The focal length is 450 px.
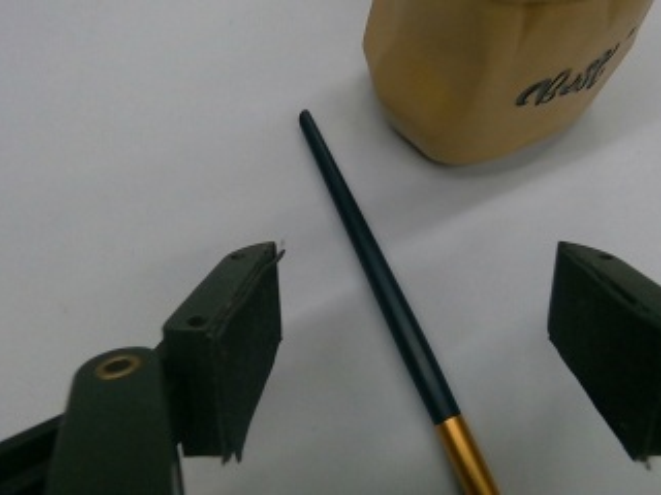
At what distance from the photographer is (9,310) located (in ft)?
0.46

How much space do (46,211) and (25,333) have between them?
41mm

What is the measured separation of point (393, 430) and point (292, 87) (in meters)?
0.12

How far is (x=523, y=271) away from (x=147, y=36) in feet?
0.56

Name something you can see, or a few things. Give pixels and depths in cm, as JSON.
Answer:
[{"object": "dark handle", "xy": [366, 242], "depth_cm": 13.5}, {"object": "tan pouch-shaped pot", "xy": [498, 73], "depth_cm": 10.9}]

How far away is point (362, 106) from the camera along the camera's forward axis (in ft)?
0.53

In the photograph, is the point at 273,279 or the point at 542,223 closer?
the point at 273,279

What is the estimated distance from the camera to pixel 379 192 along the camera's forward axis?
146 mm

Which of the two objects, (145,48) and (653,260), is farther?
(145,48)

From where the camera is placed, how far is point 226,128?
0.16 metres

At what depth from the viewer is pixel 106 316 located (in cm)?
13.6

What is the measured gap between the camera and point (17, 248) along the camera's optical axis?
0.490 ft

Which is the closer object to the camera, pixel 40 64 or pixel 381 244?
pixel 381 244

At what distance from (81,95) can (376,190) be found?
11.9 cm

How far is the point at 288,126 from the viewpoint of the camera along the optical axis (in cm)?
16.1

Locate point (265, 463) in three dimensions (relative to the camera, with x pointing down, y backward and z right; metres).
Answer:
(0.055, -0.115, -0.016)

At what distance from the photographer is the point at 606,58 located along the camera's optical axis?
0.12m

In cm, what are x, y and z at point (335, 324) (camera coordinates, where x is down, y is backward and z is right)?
(2.2, -12.8, 0.2)
